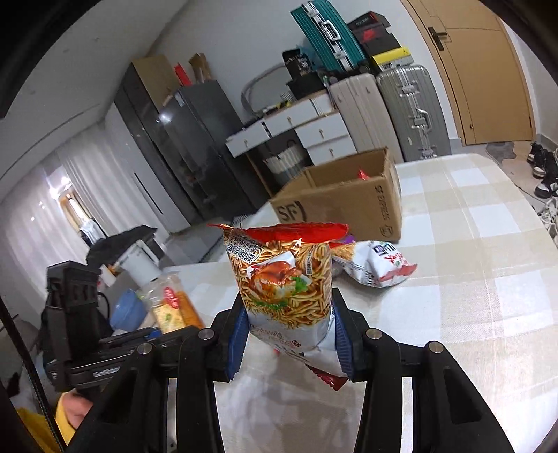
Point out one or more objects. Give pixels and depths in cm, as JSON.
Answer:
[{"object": "noodle snack packet", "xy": [286, 279], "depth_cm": 8.4}]

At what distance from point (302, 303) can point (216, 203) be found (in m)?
2.649

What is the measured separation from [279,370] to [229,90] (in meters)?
2.637

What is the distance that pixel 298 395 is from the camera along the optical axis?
0.206 m

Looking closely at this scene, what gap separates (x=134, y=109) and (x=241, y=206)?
2.098 meters

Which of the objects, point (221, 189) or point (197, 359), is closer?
point (197, 359)

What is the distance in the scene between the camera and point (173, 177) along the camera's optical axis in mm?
2497

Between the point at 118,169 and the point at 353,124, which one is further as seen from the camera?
the point at 118,169

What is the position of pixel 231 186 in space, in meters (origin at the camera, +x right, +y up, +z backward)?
(-0.624, 0.588, -2.221)

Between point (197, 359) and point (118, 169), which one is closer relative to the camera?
point (197, 359)

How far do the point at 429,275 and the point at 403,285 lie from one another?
0.134ft

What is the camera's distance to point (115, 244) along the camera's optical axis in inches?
58.74

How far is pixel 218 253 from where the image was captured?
6.678 feet

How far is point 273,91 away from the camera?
1.795 meters

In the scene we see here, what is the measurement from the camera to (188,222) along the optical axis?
3.082 m

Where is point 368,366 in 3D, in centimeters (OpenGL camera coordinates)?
(2.9, -4.5, -6.4)

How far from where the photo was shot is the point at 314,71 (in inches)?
48.04

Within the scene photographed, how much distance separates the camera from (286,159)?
1.786m
